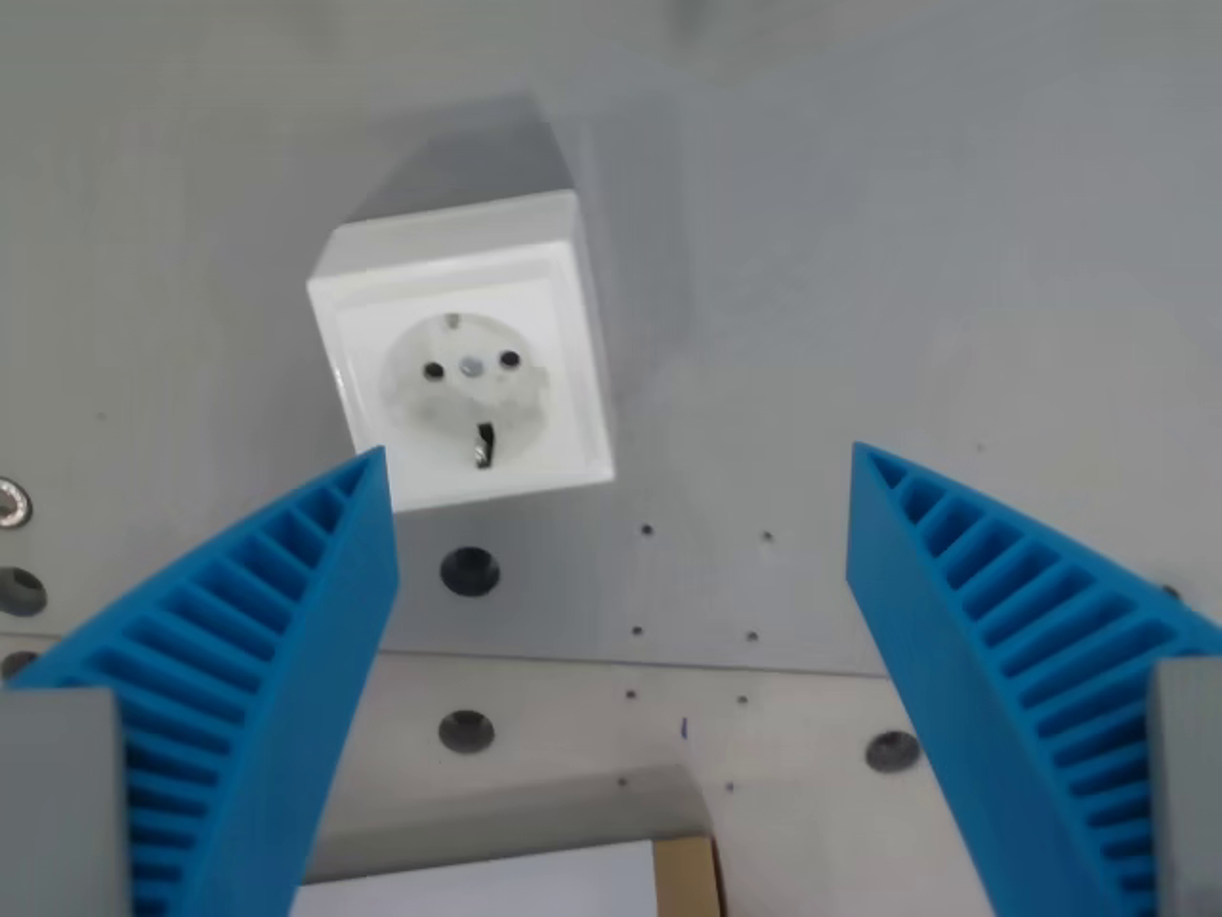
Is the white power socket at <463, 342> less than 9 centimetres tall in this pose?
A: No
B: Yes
B
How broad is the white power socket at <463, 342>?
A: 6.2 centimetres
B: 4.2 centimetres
A
